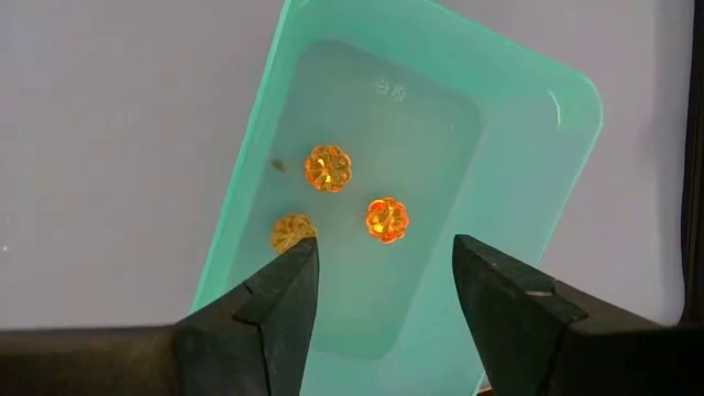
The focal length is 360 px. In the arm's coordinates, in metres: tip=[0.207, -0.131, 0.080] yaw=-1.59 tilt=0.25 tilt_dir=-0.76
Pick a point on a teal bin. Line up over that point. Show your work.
Teal bin: at (440, 165)
Spot straight below the gripper: (343, 206)
Offset right in the picture ≈ 0.054 m
Offset up in the picture ≈ 0.022 m
Picture right, in the arm's axes = (cos(yaw), sin(yaw)) = (cos(-1.59), sin(-1.59)) = (-0.019, -1.000)
Picture up, in the arm's axes = (-sin(yaw), cos(yaw)) = (1.000, -0.019)
Move = offset right · picture right + offset up · picture up = 0.054 · (-0.019, -1.000) + 0.022 · (1.000, -0.019) = (0.021, -0.054) m
Goal = tip + move = (0.207, -0.131) + (0.021, -0.054) = (0.228, -0.185) m
Distance to move = √(0.021² + (-0.054)²) = 0.058 m
Already lined up (within 0.02 m)? 0.058 ≥ 0.02, so no
